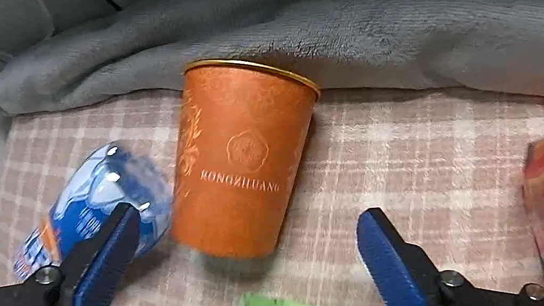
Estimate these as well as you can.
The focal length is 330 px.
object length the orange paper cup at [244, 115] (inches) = 3.3
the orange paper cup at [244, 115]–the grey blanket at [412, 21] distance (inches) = 3.7
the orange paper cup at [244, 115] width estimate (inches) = 2.2
